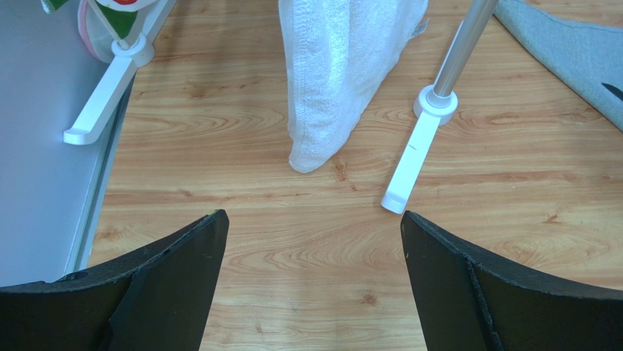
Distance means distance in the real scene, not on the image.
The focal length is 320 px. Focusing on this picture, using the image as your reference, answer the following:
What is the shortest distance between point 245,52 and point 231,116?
0.425ft

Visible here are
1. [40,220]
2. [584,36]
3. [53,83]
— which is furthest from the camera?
[584,36]

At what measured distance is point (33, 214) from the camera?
39.0 cm

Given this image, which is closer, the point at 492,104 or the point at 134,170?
the point at 134,170

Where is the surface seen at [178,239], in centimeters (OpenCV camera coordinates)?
(-4.6, 2.0, 10.4)

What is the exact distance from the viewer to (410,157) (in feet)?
1.389

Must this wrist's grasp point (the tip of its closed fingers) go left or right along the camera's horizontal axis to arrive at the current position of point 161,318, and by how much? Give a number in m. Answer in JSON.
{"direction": "left", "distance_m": 0.042}

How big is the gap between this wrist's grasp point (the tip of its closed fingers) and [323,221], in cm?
26.4

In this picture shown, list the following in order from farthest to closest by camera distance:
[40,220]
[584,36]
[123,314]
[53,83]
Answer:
[584,36]
[53,83]
[40,220]
[123,314]

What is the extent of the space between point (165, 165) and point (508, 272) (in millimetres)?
453

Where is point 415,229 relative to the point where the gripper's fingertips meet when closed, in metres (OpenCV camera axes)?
(0.042, 0.002, -0.020)

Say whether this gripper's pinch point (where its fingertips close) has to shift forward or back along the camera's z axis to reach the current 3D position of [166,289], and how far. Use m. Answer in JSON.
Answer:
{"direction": "back", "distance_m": 0.061}

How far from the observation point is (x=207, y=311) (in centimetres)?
12.2

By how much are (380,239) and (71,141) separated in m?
0.446

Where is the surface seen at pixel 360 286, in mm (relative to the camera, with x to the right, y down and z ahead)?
(54, 129, 377)

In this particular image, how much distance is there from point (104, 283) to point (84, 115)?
50.1cm

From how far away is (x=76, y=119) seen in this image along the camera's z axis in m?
0.455

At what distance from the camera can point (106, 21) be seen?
37.4 centimetres

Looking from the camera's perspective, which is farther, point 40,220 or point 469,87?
point 469,87

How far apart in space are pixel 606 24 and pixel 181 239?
766 mm

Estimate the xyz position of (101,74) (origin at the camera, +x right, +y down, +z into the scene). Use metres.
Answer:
(-0.351, -0.170, 0.513)

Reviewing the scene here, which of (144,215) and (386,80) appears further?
(386,80)

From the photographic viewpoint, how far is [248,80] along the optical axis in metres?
0.506

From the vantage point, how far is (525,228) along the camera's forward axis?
0.403 m

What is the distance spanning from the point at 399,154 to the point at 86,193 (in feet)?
1.543

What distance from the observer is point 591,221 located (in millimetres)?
406

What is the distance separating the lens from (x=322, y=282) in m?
0.379
